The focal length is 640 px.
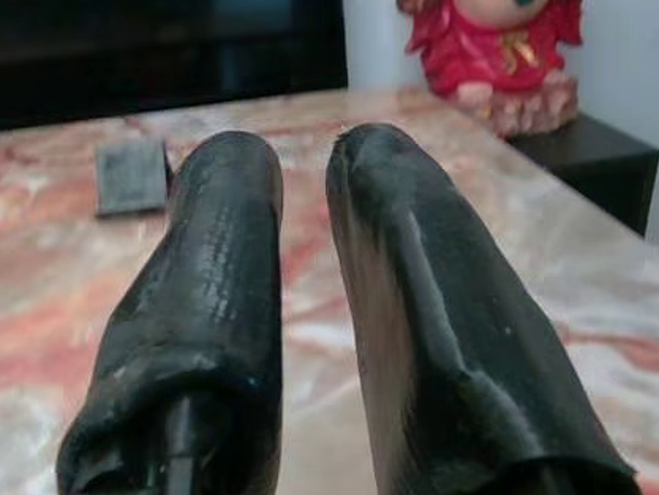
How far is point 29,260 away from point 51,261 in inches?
0.79

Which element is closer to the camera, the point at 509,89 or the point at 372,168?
the point at 372,168

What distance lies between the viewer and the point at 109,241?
19.40 inches

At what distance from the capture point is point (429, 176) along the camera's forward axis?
8.4 cm

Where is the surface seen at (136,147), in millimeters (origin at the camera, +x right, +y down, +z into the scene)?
(-168, -86, 541)

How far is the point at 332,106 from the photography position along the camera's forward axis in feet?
2.635

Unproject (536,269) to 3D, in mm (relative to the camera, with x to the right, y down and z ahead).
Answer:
(134, 15, 426)

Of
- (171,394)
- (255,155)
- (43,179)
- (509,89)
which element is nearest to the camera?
(171,394)

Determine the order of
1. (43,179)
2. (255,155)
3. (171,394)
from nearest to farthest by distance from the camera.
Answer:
(171,394) → (255,155) → (43,179)

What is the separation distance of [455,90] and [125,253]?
80.0 cm

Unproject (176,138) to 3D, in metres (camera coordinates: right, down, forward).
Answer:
(-0.179, -0.126, 0.728)

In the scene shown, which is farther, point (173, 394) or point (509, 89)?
point (509, 89)

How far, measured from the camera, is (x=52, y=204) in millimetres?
566

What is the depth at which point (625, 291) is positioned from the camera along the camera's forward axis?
39.9cm

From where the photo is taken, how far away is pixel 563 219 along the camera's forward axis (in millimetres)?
489

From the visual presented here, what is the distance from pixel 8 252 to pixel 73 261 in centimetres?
6.6

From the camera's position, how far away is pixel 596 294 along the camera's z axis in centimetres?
39.7

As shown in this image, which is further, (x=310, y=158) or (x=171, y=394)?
(x=310, y=158)

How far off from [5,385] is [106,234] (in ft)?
0.591

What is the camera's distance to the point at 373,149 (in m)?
0.092

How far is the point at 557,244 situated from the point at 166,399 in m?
0.424

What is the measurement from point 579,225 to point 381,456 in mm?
436

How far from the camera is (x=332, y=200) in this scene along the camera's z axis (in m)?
0.102
